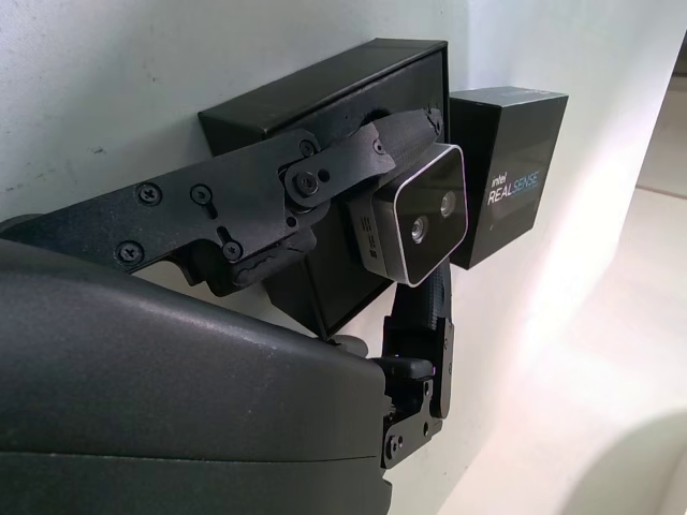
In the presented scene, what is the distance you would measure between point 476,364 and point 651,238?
90.2 cm

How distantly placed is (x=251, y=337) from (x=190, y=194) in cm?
3.0

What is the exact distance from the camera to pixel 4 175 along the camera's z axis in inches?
4.34

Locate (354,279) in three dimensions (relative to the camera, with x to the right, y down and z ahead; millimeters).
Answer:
(1, 8, 162)

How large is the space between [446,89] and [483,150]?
0.060 metres

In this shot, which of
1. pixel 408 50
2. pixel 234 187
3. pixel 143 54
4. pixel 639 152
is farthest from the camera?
pixel 639 152

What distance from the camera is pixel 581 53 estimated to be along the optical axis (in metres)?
0.355

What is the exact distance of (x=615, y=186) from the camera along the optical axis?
65.1 cm

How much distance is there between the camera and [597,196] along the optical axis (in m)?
0.587

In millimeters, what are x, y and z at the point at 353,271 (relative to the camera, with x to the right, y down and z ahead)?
(1, 5, 162)

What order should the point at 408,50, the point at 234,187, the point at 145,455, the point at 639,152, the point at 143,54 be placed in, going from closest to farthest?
the point at 145,455
the point at 234,187
the point at 143,54
the point at 408,50
the point at 639,152

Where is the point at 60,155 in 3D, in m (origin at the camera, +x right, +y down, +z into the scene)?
(-0.082, -0.029, 0.117)

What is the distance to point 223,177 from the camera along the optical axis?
0.082 m

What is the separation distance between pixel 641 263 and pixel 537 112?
1014 millimetres

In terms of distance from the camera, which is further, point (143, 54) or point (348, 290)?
point (348, 290)

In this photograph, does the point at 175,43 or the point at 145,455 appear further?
the point at 175,43

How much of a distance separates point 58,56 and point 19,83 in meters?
0.012

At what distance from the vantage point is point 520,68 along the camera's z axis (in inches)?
11.37

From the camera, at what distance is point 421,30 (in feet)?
0.669

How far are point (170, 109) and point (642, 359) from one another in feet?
3.460

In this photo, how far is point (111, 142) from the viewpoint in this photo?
125 millimetres

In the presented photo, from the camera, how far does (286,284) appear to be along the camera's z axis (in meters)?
0.159

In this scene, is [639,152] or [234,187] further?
[639,152]
